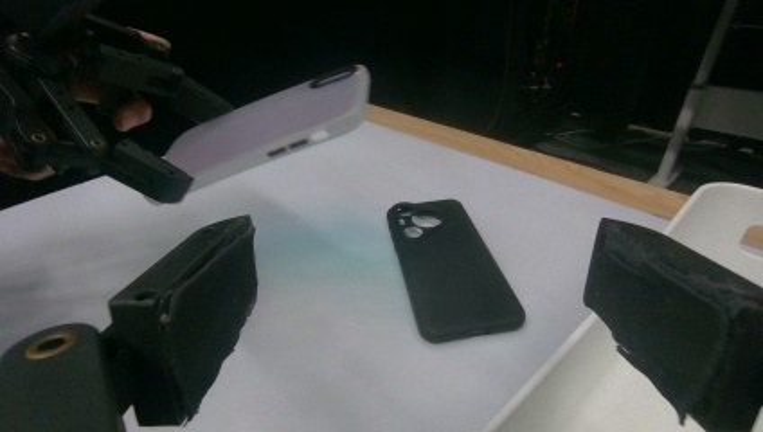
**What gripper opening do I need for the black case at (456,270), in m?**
It measures about 0.076 m.

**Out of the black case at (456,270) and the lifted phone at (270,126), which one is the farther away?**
The black case is further.

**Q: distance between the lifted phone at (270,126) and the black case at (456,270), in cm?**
Roughly 18.1 cm in a straight line.

